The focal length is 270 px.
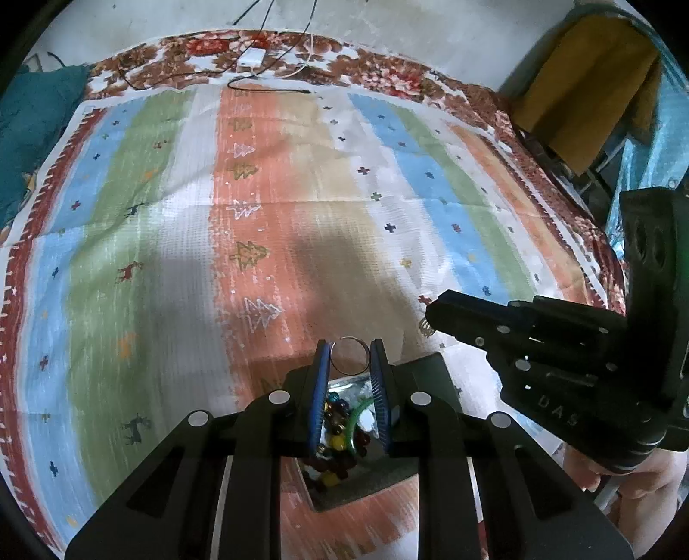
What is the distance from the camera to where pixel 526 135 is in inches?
35.41

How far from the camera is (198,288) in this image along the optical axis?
0.235m

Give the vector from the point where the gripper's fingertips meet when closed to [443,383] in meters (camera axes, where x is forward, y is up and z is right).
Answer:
(0.077, -0.050, 0.081)

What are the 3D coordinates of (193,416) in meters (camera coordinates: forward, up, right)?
(0.064, -0.041, -0.048)

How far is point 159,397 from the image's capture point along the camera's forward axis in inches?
6.73

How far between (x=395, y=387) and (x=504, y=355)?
0.193 feet

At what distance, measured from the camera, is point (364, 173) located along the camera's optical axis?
0.401 metres

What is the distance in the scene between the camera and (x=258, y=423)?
0.065 m

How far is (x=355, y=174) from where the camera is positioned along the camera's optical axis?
1.290ft

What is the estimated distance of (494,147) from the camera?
786 mm

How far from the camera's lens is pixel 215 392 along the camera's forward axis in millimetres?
194

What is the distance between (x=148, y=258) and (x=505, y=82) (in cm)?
158.6

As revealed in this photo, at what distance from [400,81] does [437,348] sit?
34.53 inches

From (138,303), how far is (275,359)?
15.4 cm

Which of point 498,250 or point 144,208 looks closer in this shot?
point 144,208

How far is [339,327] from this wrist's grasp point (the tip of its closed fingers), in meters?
0.140

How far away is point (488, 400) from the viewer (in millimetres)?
277

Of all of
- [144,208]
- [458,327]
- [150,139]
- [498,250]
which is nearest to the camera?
[458,327]

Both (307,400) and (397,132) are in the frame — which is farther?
(397,132)

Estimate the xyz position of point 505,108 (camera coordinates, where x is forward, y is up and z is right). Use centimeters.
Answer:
(87.2, 82.5, 73.4)

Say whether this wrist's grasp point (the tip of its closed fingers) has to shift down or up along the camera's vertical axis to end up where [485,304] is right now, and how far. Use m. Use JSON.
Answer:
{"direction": "up", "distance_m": 0.023}

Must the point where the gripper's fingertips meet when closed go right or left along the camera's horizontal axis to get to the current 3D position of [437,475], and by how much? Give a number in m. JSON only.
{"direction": "right", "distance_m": 0.020}

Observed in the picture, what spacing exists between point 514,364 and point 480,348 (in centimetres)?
3.2

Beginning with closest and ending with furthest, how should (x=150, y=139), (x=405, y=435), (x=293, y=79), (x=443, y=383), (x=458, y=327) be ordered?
1. (x=405, y=435)
2. (x=458, y=327)
3. (x=443, y=383)
4. (x=150, y=139)
5. (x=293, y=79)

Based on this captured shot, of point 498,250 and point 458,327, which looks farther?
point 498,250

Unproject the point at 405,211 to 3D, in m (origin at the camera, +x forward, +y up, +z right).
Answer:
(0.387, 0.112, 0.086)

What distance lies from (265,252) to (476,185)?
0.503m
